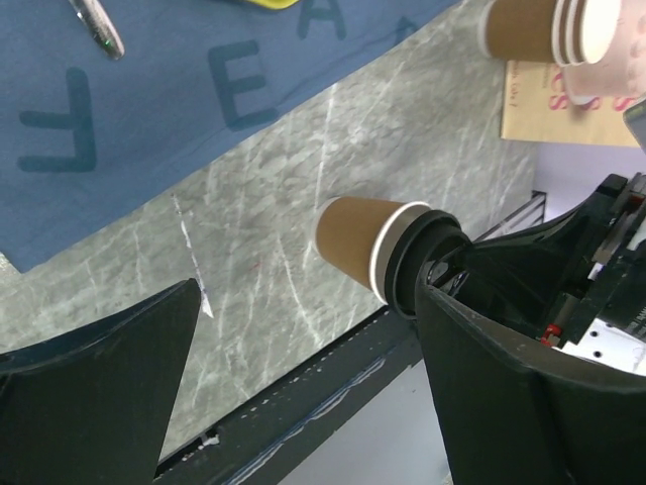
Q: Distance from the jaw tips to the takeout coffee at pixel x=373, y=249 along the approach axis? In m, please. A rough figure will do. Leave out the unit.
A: 0.11
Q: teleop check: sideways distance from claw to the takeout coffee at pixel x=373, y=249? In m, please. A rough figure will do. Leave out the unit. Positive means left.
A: -0.04
